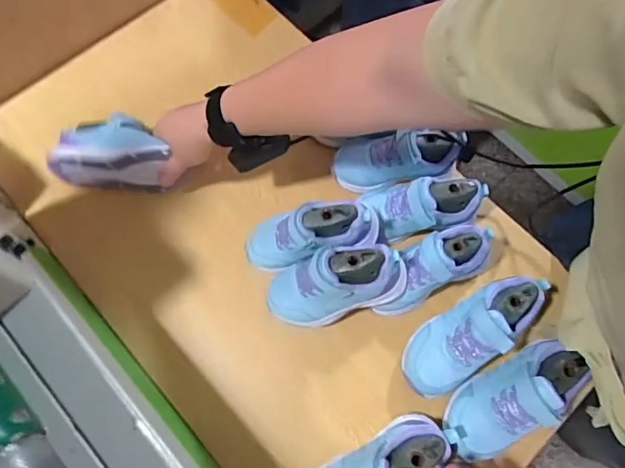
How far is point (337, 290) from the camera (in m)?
0.526
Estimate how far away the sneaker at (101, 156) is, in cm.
63.3
